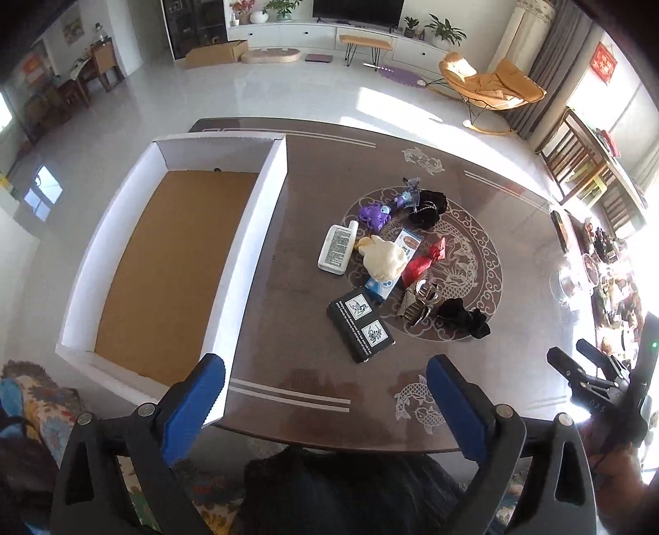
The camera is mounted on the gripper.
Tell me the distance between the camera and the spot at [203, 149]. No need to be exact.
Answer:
~17 in
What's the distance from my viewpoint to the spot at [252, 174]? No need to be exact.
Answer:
~19 in
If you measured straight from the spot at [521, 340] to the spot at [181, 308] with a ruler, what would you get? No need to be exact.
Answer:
~26 in
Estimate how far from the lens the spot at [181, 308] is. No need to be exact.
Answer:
~15 in
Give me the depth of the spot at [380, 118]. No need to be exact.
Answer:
~55 in
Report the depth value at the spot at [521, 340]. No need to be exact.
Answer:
~16 in
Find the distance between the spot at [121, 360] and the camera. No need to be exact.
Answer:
~13 in
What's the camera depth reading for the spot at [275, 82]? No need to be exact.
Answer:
~61 in
